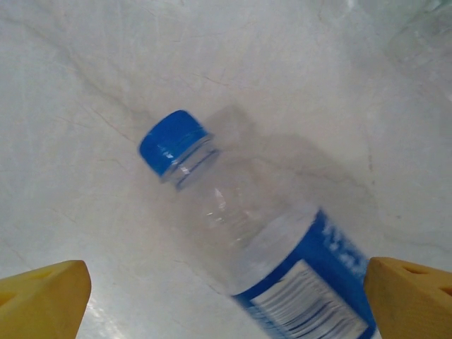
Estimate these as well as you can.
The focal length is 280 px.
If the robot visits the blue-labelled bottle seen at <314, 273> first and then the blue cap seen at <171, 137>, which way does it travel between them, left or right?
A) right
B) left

B

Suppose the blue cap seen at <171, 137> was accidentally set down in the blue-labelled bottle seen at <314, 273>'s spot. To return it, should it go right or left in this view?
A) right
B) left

B

